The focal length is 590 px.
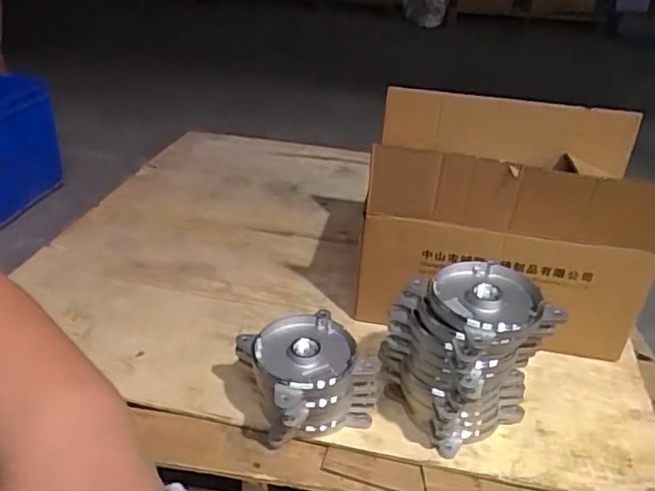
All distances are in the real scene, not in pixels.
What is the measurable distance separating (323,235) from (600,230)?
545 millimetres

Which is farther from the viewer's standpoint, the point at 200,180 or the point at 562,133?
the point at 200,180

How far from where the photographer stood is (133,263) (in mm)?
1118

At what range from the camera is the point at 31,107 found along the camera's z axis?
1.35m

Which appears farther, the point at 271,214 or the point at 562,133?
the point at 271,214

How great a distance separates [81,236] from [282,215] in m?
0.41

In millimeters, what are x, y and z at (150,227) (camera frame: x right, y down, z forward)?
(-351, -36, 1179)

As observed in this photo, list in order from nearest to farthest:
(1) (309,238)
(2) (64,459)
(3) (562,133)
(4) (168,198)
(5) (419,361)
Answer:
(2) (64,459) < (5) (419,361) < (3) (562,133) < (1) (309,238) < (4) (168,198)

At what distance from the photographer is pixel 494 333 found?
0.67 metres

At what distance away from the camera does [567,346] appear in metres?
0.94

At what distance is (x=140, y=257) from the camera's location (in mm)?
1125

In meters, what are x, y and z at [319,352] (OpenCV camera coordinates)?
(-0.010, 0.140, 0.775)

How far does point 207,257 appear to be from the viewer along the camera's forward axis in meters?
1.13

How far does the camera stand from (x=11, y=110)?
1.33 metres

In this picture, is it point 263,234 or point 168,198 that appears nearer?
point 263,234

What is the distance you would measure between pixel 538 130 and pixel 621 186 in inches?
10.85

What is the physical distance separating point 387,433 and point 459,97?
573mm

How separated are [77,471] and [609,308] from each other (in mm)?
855

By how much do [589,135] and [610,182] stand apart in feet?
0.85

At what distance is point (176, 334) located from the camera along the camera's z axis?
3.205ft

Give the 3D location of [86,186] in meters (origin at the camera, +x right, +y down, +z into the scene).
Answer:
(-0.650, -0.158, 1.598)

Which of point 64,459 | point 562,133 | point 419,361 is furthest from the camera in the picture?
point 562,133

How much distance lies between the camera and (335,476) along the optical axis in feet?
2.47
